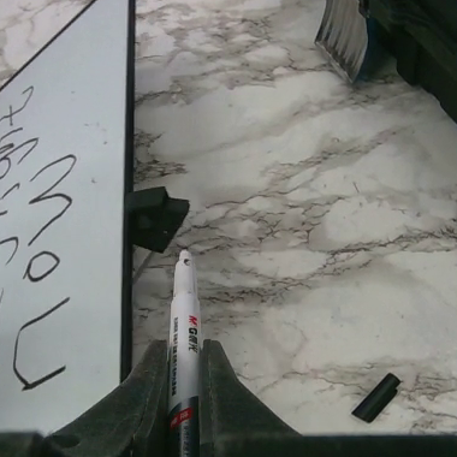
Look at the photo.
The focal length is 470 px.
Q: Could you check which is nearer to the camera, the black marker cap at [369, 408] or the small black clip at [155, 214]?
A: the small black clip
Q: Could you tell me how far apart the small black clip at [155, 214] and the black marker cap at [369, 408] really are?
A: 8.1in
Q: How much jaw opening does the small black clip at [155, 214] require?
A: 1.4in
